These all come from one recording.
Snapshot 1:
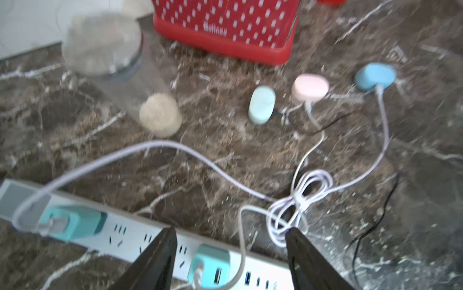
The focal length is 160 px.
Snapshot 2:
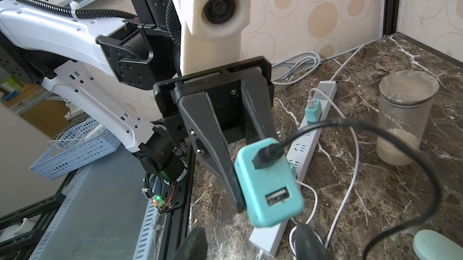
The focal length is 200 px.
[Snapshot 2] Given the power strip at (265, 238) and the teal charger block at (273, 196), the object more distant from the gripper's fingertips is the power strip.
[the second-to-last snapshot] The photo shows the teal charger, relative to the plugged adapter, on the left.
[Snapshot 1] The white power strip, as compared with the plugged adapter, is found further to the left in the image.
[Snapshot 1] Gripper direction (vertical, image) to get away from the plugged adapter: up.
